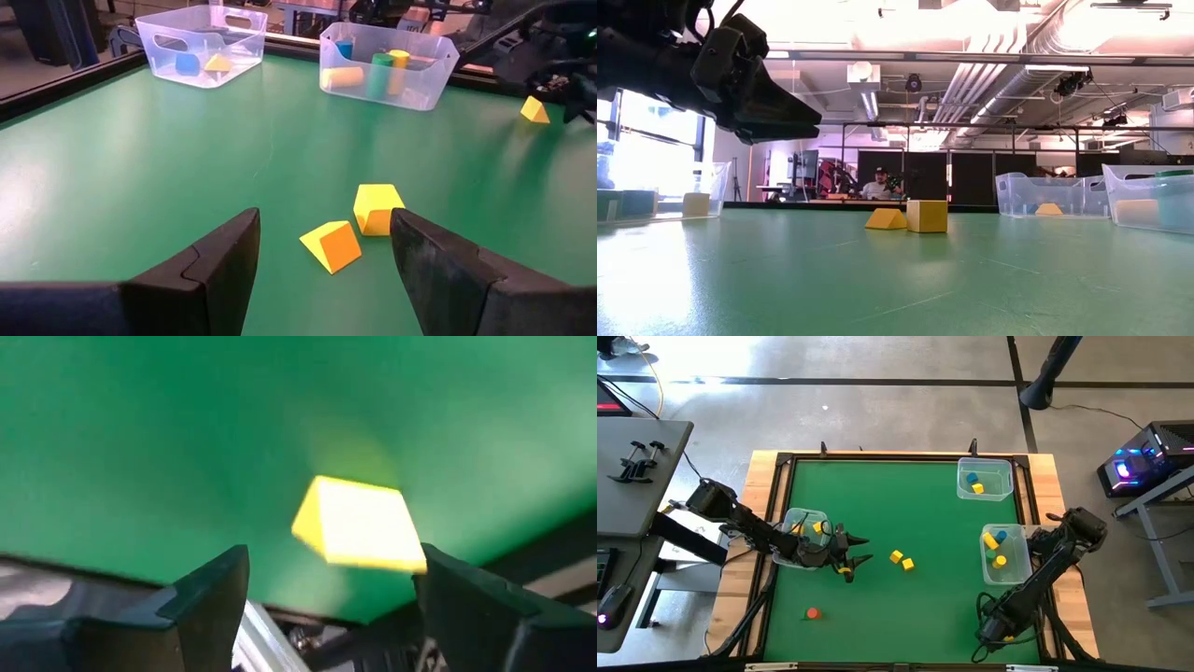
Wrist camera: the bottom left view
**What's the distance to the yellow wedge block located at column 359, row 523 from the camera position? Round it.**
10 cm from the camera.

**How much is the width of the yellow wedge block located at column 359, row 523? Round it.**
Close to 4 cm.

